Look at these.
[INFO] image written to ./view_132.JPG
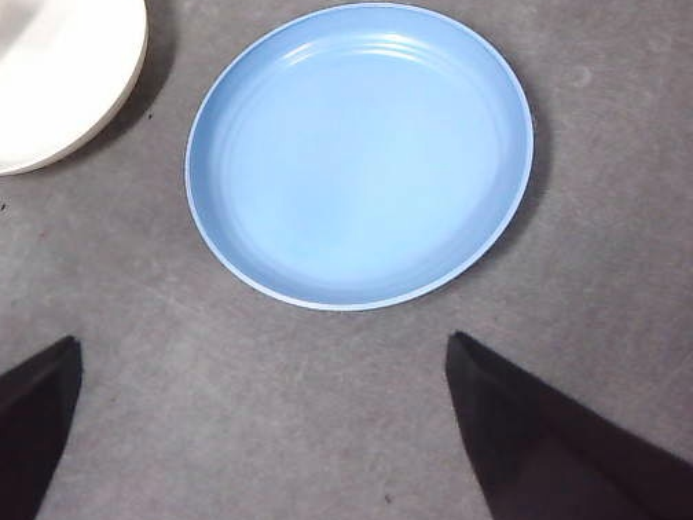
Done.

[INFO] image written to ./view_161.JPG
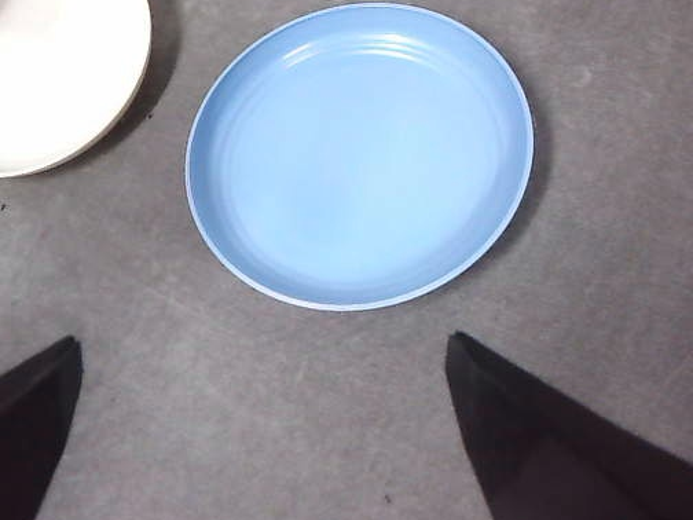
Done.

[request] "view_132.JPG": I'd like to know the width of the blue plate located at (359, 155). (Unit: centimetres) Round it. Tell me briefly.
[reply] 20 cm or so.
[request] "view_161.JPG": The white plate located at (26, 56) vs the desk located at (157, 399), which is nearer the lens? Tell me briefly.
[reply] The desk sits closer.
